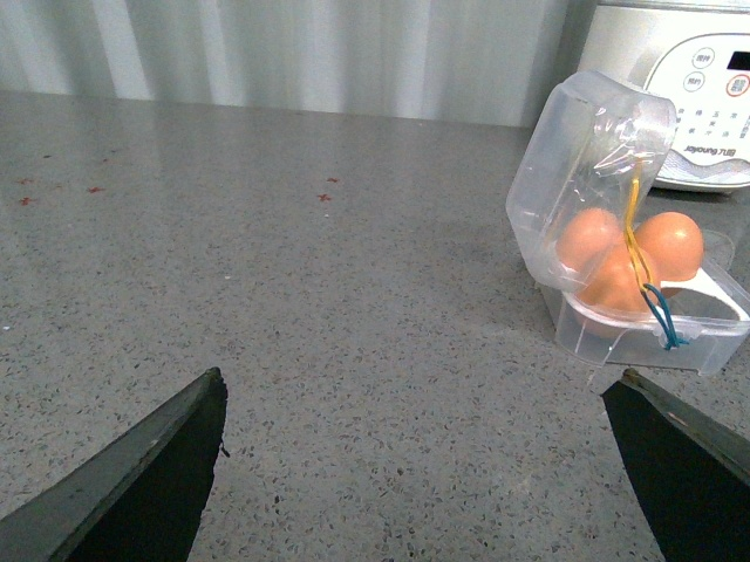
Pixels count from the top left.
**Compute the lateral displacement of the box at 620,334 from the center of the fingertips.
[a] left: 11.9 cm [b] right: 11.9 cm**
[b] right: 11.9 cm

**Along the tool's pointing axis, how far past the tip is the box at 620,334?
[a] 6.5 cm [b] 21.8 cm [c] 11.9 cm [d] 3.6 cm**
[c] 11.9 cm

